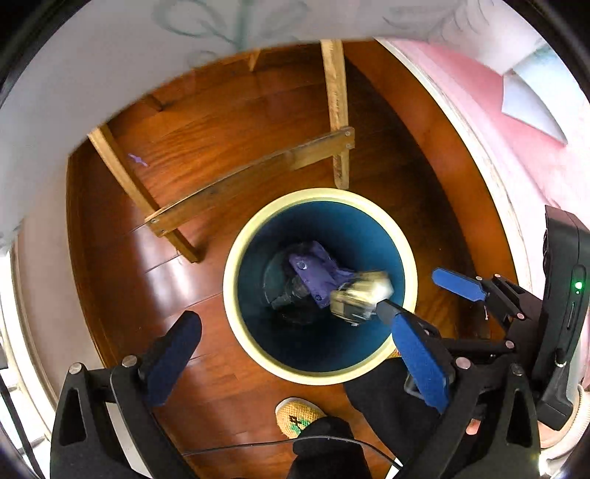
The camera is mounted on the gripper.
**how far away is point (354, 171) from the camera in this shot
Report lengths in metres. Just the number.**
0.533

**Of point (229, 78) and point (417, 337), is the latter farther from the camera?**
no

**How distant is point (173, 296) from point (473, 255)? Report lengths in metres. Just the number.**
0.687

